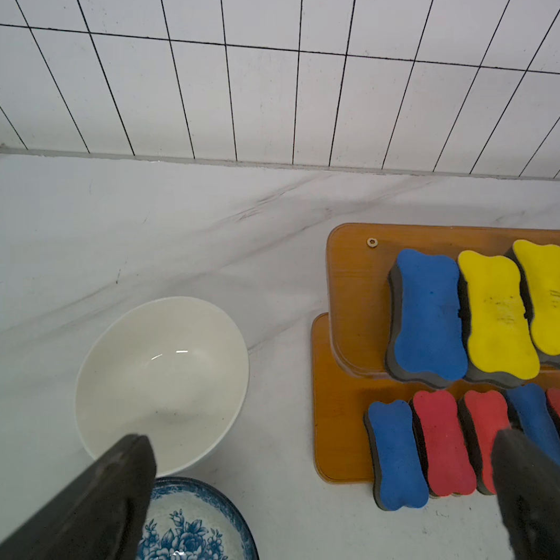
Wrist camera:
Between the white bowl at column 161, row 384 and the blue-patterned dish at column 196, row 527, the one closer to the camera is the blue-patterned dish.
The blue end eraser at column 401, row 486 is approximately 34 mm in width.
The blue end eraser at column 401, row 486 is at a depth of 256 mm.
